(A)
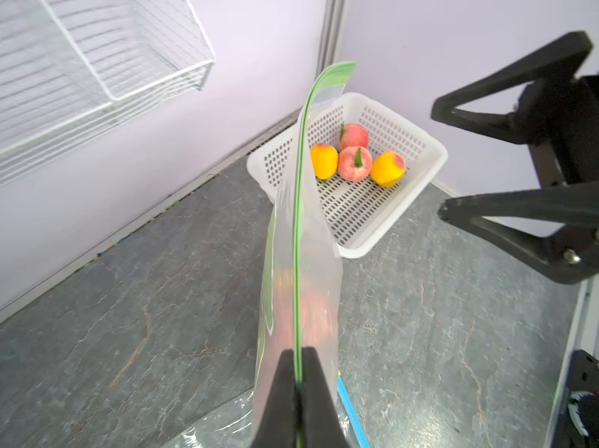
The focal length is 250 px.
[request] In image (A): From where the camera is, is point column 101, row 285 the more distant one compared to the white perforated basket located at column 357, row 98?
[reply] no
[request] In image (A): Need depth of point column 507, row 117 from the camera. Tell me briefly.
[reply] Somewhere near 0.18 m.
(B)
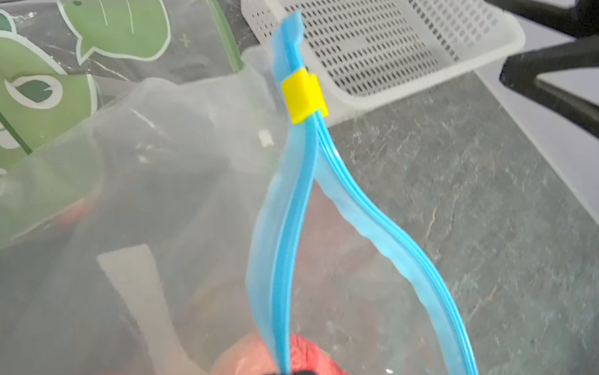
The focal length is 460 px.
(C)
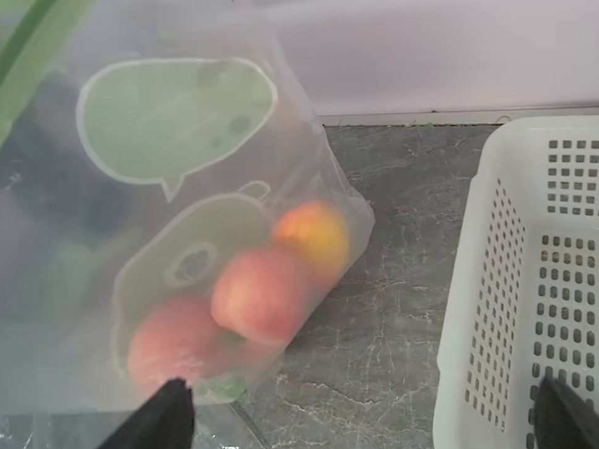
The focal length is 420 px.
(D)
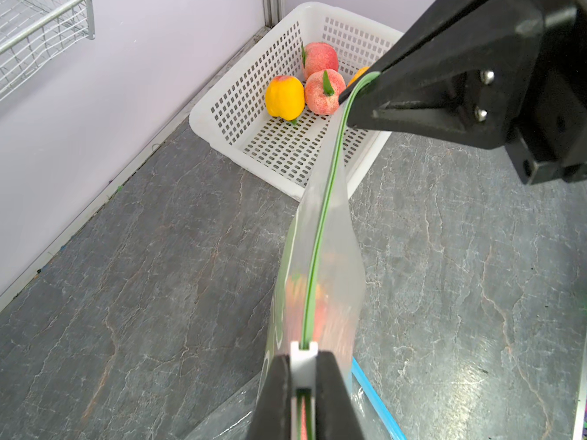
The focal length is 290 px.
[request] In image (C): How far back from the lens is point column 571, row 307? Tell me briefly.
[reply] The camera is 0.33 m from point column 571, row 307.
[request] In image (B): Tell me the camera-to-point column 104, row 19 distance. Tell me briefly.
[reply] Point column 104, row 19 sits about 0.40 m away.
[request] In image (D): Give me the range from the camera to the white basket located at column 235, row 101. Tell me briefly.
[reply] I'd say 0.48 m.
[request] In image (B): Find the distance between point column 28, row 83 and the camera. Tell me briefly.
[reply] The camera is 0.35 m from point column 28, row 83.
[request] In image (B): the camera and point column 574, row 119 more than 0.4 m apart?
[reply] no
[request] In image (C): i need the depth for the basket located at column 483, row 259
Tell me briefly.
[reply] I'd say 0.30 m.
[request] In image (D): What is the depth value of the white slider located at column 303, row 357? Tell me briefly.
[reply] The white slider located at column 303, row 357 sits about 0.09 m away.
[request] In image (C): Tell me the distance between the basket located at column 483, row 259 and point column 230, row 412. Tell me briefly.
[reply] Best guess: 0.28 m.
